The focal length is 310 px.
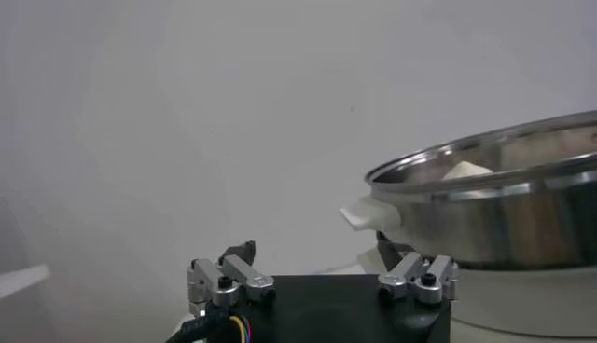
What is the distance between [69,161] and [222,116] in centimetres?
33.7

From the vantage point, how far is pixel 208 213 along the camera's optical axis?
65.7cm

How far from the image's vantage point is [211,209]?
0.656m

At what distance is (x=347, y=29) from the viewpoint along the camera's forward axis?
24.55 inches

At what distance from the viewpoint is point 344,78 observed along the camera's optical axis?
2.078ft

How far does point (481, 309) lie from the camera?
24.4 centimetres

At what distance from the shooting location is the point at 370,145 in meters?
0.650

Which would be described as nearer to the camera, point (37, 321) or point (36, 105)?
point (36, 105)

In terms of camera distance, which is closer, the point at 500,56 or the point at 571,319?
the point at 571,319

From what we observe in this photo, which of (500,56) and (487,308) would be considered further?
(500,56)

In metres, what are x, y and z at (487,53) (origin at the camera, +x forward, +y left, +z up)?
(0.635, -0.389, 0.253)

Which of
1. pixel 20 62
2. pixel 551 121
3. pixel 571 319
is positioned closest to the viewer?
pixel 571 319

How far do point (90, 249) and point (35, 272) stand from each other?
0.718 ft

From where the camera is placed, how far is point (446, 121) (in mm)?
649

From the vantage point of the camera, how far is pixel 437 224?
246 mm

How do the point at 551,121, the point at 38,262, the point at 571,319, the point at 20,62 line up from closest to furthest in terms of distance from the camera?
the point at 571,319, the point at 551,121, the point at 20,62, the point at 38,262

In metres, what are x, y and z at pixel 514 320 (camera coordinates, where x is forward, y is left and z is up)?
(0.232, -0.163, -0.111)

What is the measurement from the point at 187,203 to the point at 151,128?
17.4 cm

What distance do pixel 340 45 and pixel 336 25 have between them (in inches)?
1.56

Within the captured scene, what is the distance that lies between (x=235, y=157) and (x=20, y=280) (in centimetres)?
38.6

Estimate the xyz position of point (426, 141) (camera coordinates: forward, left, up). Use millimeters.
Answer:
(653, -268, 71)

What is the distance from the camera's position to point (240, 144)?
642 mm

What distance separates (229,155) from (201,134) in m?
0.071
